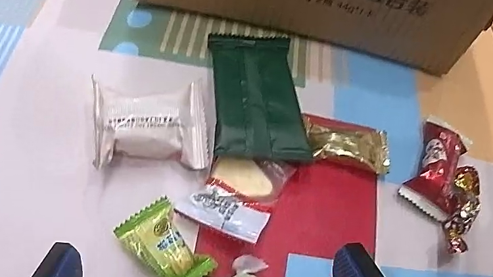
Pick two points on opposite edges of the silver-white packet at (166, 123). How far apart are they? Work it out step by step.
Physical size ≈ 5.9 cm
Endpoints: (93, 121), (208, 125)
Size in the image = √((208 - 93)² + (125 - 121)²) = 115 px
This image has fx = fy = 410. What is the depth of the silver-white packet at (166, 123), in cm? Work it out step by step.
Distance = focal length × physical size / size in the image = 410 × 5.9 / 115 = 21.0 cm
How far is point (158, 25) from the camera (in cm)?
26.5
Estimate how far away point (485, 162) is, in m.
0.236
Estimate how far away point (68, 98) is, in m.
0.233
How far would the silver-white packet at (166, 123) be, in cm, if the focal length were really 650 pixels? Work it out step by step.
Distance = focal length × physical size / size in the image = 650 × 5.9 / 115 = 33.3 cm
